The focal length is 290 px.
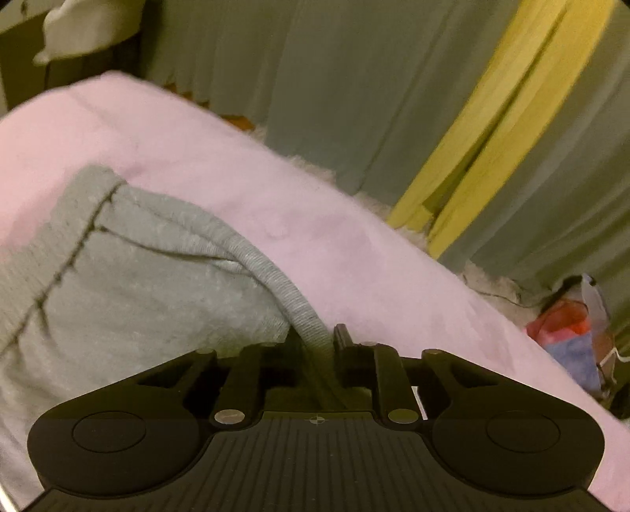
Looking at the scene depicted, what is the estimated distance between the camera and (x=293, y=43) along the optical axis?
763 millimetres

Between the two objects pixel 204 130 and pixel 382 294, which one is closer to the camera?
pixel 382 294

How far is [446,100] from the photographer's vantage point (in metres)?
0.712

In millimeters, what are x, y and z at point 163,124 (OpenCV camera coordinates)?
(-169, -152, 264)

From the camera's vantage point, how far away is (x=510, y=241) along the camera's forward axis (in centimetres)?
91.2

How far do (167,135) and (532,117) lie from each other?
0.911 meters

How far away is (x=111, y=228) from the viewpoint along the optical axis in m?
0.155

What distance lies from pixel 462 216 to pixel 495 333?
2.422ft

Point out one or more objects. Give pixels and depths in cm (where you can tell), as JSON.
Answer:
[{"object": "grey sweatpants", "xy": [130, 284]}, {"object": "pink blanket", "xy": [244, 184], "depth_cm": 24.5}]

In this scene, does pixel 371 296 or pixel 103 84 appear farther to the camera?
pixel 103 84

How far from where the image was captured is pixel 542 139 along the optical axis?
61.5 centimetres

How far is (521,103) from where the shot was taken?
0.608 meters

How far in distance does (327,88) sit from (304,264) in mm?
844

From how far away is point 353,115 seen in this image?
0.876 m

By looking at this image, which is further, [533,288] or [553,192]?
[533,288]

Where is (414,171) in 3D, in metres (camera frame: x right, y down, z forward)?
(0.324, -0.308, 0.925)

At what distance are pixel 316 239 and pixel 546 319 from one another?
3.665 ft

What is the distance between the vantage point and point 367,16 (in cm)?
62.2
